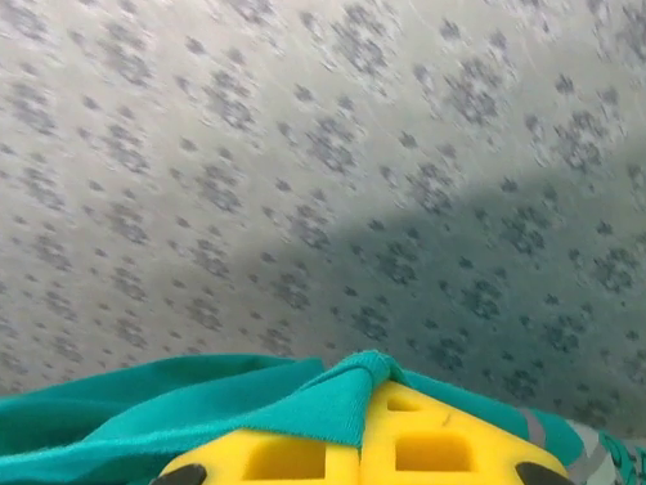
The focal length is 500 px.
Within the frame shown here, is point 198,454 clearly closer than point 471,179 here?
Yes

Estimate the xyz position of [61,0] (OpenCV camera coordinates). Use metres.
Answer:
(-0.194, -0.180, 0.374)

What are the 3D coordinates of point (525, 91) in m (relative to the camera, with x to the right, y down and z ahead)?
(0.141, -0.105, 0.335)

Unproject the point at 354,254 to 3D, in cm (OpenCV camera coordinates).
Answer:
(2.9, 1.0, 46.2)

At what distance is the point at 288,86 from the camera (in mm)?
375

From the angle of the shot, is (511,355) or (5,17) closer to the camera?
(5,17)

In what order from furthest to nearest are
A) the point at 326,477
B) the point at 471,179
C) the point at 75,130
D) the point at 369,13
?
the point at 75,130, the point at 471,179, the point at 369,13, the point at 326,477

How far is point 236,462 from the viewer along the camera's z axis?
0.222 ft

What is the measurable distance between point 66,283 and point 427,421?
59.3 centimetres

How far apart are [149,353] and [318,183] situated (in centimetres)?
34.9

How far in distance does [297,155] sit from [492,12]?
0.180 meters

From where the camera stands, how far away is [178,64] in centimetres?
38.4

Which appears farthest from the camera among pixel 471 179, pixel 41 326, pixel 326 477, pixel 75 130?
pixel 41 326

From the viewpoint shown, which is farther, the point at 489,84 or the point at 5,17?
the point at 5,17

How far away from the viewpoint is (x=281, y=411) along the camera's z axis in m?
0.081

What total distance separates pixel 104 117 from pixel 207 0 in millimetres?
147

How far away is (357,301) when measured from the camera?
0.500 meters

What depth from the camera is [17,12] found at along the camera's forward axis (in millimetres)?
388

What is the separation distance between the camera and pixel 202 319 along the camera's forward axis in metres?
0.570

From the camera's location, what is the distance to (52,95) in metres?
0.429

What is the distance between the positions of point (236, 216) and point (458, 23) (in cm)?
25.4

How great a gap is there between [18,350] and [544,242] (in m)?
0.674

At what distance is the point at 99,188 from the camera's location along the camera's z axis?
482 millimetres
